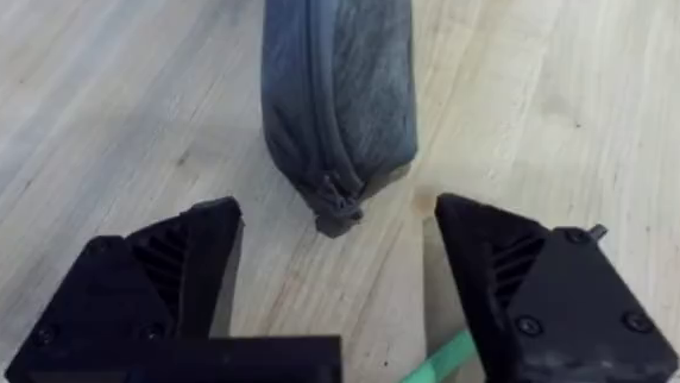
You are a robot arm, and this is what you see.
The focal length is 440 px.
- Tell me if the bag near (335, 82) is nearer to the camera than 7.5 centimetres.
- No
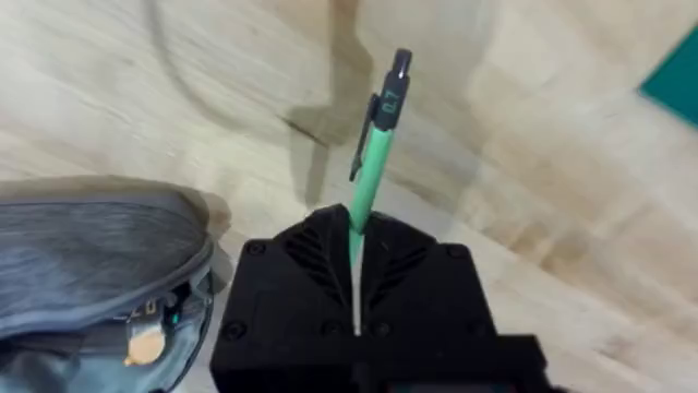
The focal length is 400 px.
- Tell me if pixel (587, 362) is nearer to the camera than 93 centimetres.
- Yes
